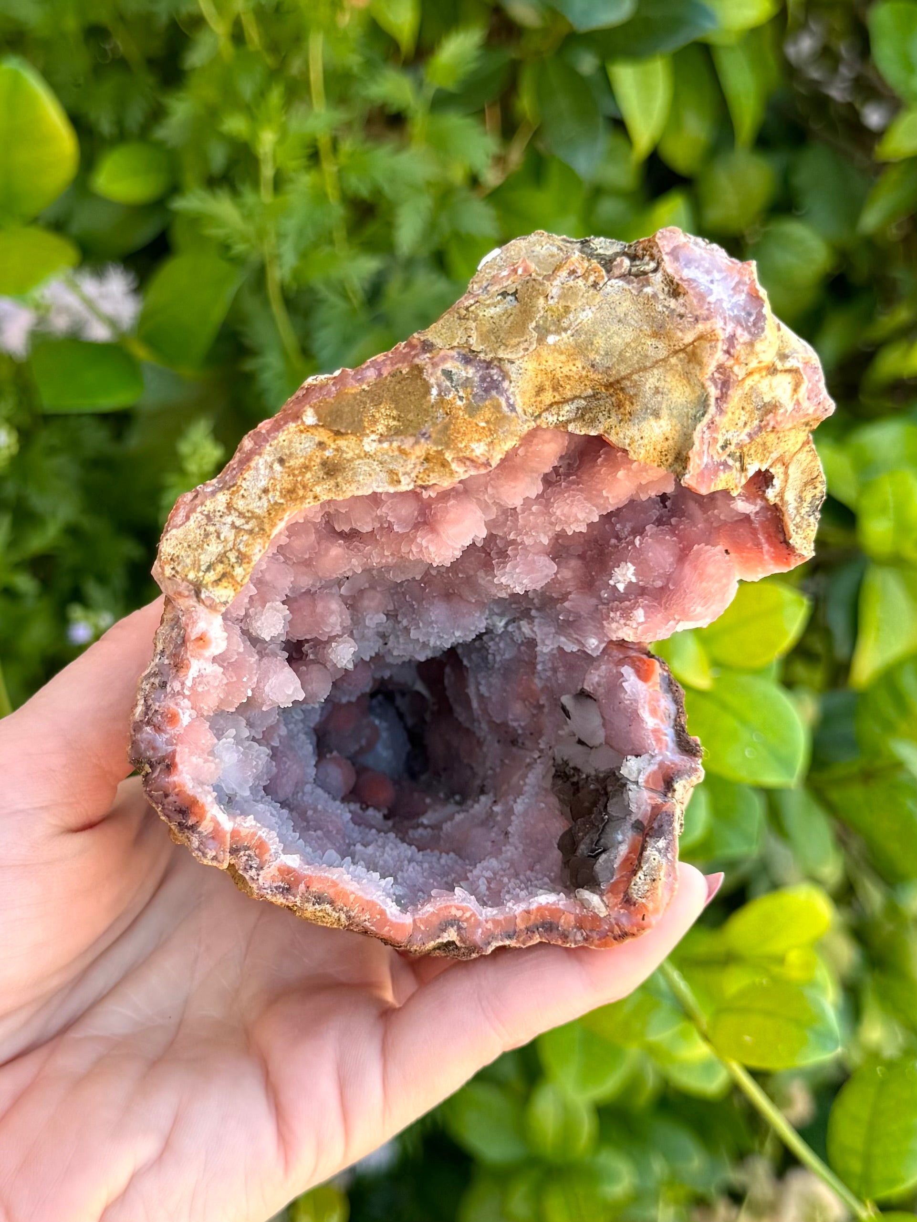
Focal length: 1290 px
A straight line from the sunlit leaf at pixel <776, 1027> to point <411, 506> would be 188 mm long.
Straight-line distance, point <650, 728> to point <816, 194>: 268 mm.
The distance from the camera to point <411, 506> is 259 mm.
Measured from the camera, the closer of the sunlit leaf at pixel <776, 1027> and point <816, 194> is the sunlit leaf at pixel <776, 1027>.
